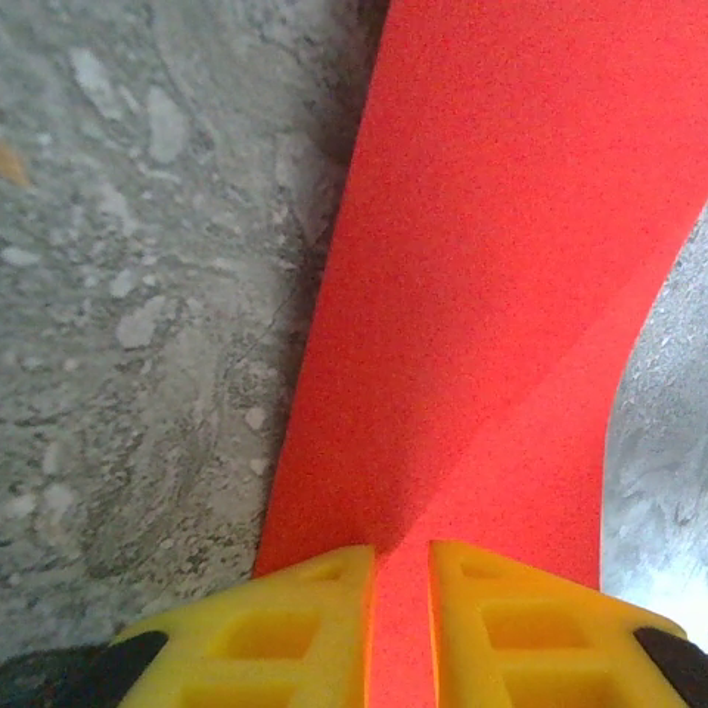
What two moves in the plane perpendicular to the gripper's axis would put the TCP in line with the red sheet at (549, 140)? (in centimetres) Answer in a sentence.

In the end effector's frame, pointing the fingers straight at the red sheet at (549, 140) calls for a shift of 2.2 centimetres right and 6.4 centimetres up.

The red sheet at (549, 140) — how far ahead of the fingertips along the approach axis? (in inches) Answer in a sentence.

The red sheet at (549, 140) lies ahead of the gripper tips, along the gripper axis, by 0.8 inches.

